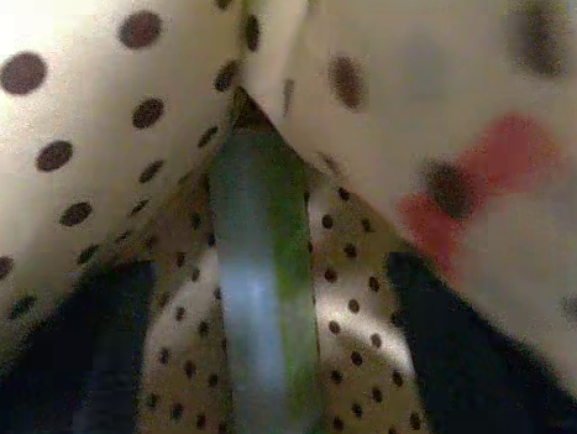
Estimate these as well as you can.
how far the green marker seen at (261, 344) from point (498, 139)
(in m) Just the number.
0.079

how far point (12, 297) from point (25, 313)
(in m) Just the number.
0.003

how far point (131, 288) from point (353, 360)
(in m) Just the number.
0.079

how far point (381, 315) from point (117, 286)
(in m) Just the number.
0.077

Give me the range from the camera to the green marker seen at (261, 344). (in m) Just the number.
0.117

